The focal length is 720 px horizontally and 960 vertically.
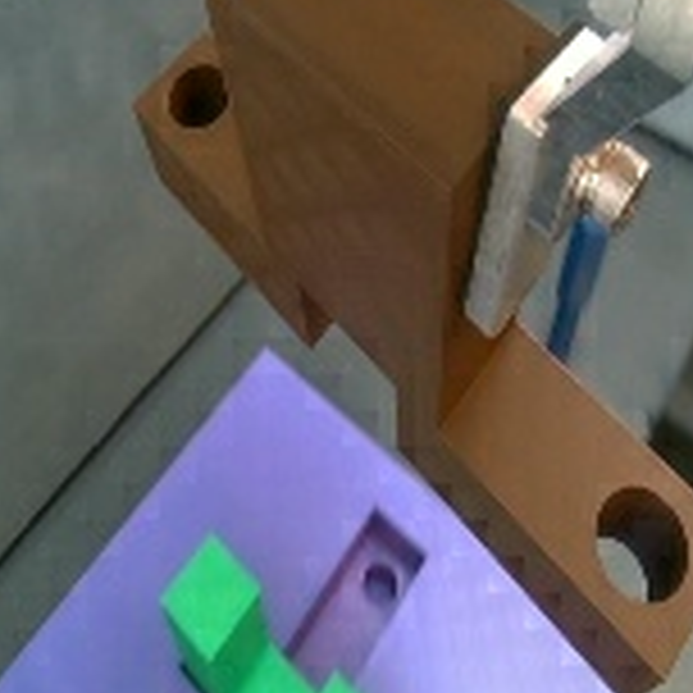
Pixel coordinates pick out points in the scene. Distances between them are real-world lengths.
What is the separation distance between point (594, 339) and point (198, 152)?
0.354 metres

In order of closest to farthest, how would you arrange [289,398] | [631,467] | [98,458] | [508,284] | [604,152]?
[604,152] < [508,284] < [631,467] < [289,398] < [98,458]

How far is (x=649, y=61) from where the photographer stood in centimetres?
9.6

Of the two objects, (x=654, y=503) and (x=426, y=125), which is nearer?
(x=426, y=125)

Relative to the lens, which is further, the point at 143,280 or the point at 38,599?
the point at 143,280

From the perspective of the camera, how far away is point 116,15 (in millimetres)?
459

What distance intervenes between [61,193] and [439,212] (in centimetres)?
37.5

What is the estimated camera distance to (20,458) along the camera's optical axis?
1.395 feet

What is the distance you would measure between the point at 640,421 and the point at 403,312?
1.180 feet

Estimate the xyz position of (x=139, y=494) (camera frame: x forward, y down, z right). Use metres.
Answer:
(0.444, 0.069, -0.129)

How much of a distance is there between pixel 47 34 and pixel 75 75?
24 millimetres

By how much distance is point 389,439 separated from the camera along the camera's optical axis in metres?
0.462

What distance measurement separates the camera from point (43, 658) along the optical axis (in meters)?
0.341

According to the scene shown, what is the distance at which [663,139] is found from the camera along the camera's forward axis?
1.949ft

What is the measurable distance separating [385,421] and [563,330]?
124mm

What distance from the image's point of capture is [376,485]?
38.5cm

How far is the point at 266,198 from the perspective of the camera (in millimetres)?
185

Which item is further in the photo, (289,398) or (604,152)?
(289,398)

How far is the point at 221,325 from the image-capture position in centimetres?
50.5

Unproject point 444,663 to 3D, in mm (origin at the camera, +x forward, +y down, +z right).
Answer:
(341, 112, 46)

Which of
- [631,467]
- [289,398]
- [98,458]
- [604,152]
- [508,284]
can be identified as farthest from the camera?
[98,458]

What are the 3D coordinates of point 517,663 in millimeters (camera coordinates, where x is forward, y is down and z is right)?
(341, 111, 80)

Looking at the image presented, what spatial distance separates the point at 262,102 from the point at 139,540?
0.855 feet
